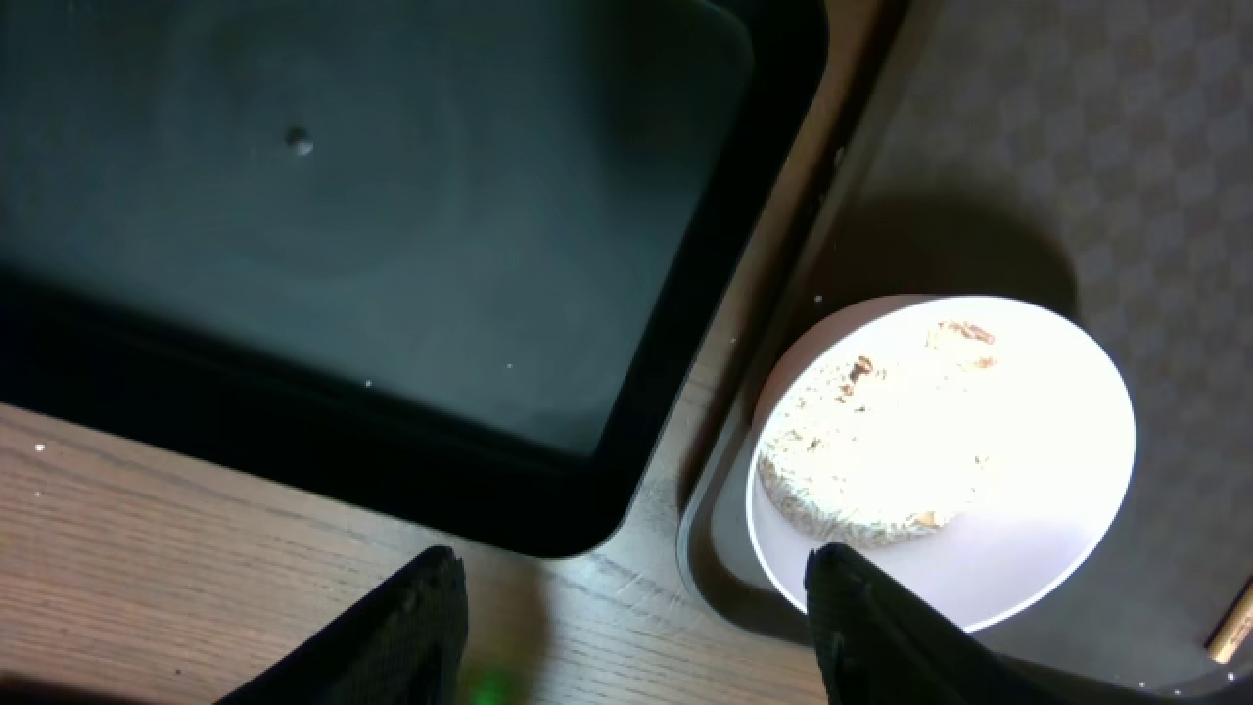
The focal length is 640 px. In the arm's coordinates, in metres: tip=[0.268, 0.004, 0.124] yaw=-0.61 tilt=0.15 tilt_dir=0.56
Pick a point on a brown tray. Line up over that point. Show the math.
Brown tray: at (1120, 627)
Going straight down, the gripper lands at: (606, 331)
Gap right in the picture ≈ 0.227 m
Gap up in the picture ≈ -0.139 m
Picture right, in the arm's axes = (cos(yaw), sin(yaw)) = (cos(-0.61), sin(-0.61)) = (0.820, -0.573)
Picture up, in the arm's axes = (-sin(yaw), cos(yaw)) = (0.573, 0.820)
Move = gap right · picture right + gap up · picture up = 0.227 · (0.820, -0.573) + (-0.139) · (0.573, 0.820) = (0.106, -0.244) m
Target = tip + move = (0.268, 0.004) + (0.106, -0.244) = (0.374, -0.240) m
Length of the move = √(0.106² + (-0.244)²) = 0.266 m
Lined up before the move (within 0.02 m)? 0.266 ≥ 0.02, so no
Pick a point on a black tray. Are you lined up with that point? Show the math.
Black tray: at (459, 271)
Going straight down, the gripper lands at: (606, 331)
Gap right in the picture ≈ -0.050 m
Gap up in the picture ≈ 0.021 m
Picture right, in the arm's axes = (cos(yaw), sin(yaw)) = (cos(-0.61), sin(-0.61)) = (0.820, -0.573)
Picture up, in the arm's axes = (-sin(yaw), cos(yaw)) = (0.573, 0.820)
Move = gap right · picture right + gap up · picture up = -0.050 · (0.820, -0.573) + 0.021 · (0.573, 0.820) = (-0.029, 0.046) m
Target = tip + move = (0.268, 0.004) + (-0.029, 0.046) = (0.239, 0.050) m
Length of the move = √((-0.029)² + 0.046²) = 0.054 m
Lined up (within 0.02 m)? 0.054 ≥ 0.02, so no
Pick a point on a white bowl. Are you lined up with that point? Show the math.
White bowl: at (993, 561)
Going straight down, the gripper lands at: (606, 331)
Gap right in the picture ≈ 0.137 m
Gap up in the picture ≈ -0.077 m
Picture right, in the arm's axes = (cos(yaw), sin(yaw)) = (cos(-0.61), sin(-0.61)) = (0.820, -0.573)
Picture up, in the arm's axes = (-sin(yaw), cos(yaw)) = (0.573, 0.820)
Move = gap right · picture right + gap up · picture up = 0.137 · (0.820, -0.573) + (-0.077) · (0.573, 0.820) = (0.068, -0.142) m
Target = tip + move = (0.268, 0.004) + (0.068, -0.142) = (0.336, -0.138) m
Length of the move = √(0.068² + (-0.142)²) = 0.157 m
Lined up (within 0.02 m)? 0.157 ≥ 0.02, so no
